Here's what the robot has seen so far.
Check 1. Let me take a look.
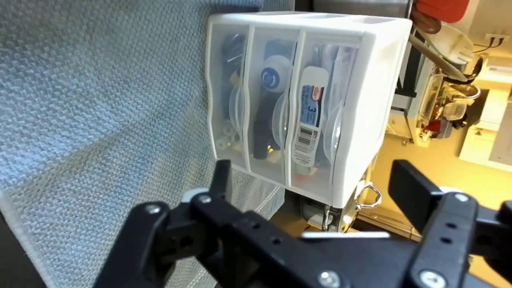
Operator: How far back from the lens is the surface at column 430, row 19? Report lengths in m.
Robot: around 0.498 m
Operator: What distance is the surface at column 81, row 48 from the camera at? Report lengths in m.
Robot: around 0.208 m
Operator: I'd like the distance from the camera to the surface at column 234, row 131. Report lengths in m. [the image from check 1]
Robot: around 0.343 m
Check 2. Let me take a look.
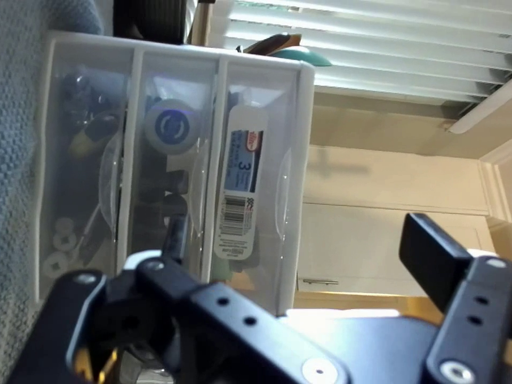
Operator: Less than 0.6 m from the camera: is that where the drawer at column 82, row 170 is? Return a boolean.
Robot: true
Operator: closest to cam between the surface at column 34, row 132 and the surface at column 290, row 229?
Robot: the surface at column 34, row 132
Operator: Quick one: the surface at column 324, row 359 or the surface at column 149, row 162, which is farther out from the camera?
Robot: the surface at column 149, row 162
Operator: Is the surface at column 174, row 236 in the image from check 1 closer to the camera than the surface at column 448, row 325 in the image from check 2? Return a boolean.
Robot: false
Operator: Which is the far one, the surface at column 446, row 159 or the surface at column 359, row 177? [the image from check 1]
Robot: the surface at column 446, row 159
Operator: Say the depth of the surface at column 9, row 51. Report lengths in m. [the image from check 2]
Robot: around 0.181 m
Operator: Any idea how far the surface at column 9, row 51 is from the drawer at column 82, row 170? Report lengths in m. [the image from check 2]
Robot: around 0.083 m
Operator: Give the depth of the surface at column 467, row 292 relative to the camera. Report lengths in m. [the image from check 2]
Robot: around 0.099 m
